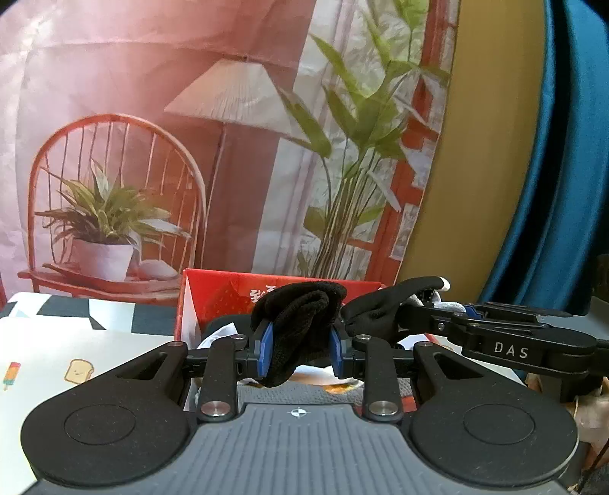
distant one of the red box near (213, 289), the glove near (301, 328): red box
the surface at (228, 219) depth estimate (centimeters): 52.8
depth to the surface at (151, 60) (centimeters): 34.2
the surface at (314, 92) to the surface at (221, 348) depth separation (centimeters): 38.0
